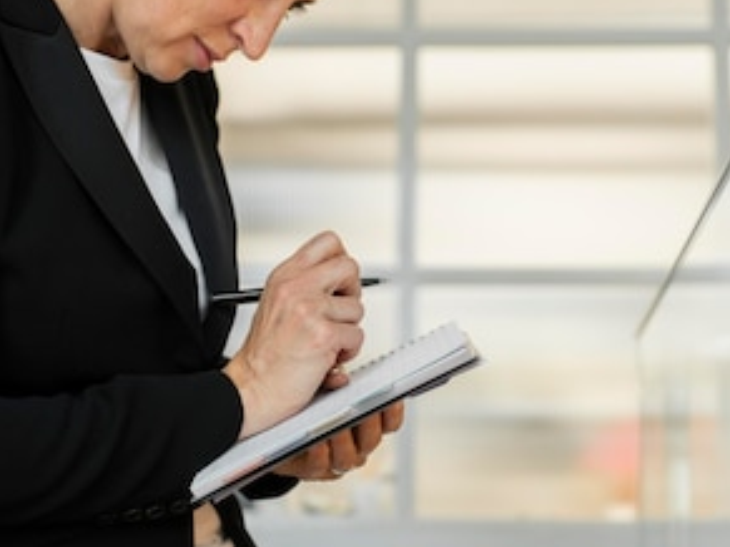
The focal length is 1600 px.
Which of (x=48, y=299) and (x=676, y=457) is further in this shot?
(x=676, y=457)

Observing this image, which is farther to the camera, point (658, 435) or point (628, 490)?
point (628, 490)

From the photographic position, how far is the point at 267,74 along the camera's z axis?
11.0 ft

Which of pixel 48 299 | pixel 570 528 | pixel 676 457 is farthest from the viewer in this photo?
pixel 570 528

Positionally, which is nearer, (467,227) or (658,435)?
(658,435)

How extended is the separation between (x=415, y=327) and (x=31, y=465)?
248 centimetres

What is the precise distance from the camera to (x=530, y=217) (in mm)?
3215

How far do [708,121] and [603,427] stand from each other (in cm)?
66

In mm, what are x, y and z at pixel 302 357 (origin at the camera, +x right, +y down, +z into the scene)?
(-31, 42, 799)

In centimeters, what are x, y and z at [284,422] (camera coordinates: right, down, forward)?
(-4, 7, 79)

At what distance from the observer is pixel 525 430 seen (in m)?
3.12

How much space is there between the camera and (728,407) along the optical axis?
1.74 m

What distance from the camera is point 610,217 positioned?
3.19 meters

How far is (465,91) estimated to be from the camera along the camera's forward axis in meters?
3.30

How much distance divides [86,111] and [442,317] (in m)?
2.42

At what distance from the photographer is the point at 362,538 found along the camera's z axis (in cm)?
310

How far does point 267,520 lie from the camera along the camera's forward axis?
3.12 meters

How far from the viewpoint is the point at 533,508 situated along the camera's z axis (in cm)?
310

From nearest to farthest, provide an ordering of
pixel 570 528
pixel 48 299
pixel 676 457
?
pixel 48 299
pixel 676 457
pixel 570 528

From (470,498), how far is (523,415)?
0.19 m

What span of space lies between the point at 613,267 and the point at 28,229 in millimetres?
2494

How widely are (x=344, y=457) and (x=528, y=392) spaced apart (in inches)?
88.0

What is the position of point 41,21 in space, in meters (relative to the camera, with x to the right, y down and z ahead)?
(-0.16, -0.13, 0.82)
